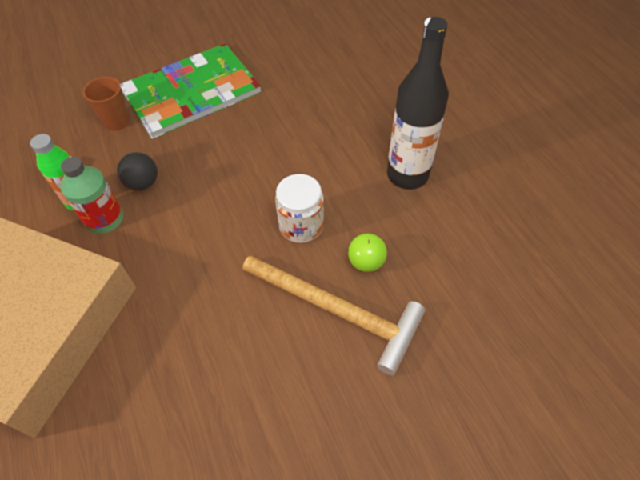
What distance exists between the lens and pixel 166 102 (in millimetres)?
1034

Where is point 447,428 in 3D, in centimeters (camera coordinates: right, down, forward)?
(17.0, 25.1, 70.1)

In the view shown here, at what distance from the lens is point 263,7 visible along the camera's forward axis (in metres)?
1.23

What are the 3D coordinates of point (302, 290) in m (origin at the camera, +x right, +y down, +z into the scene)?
(-0.027, 0.076, 0.791)

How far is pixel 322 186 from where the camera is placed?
0.93 metres

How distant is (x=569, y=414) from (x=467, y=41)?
799mm

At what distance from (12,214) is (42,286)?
0.797 feet

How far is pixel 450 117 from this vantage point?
1019 mm

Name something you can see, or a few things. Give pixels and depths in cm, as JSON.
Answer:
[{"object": "jar", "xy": [300, 208], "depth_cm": 78.8}, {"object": "hammer", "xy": [348, 312], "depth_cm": 77.0}]

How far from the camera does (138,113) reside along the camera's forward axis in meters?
1.02

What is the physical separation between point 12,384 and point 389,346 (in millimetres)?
494

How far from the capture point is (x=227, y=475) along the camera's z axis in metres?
0.67

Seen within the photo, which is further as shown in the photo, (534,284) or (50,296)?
(534,284)

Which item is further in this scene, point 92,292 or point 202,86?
point 202,86

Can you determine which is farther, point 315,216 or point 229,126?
point 229,126

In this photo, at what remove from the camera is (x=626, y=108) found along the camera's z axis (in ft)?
3.36

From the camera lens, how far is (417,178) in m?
0.90

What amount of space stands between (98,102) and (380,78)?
1.801 feet
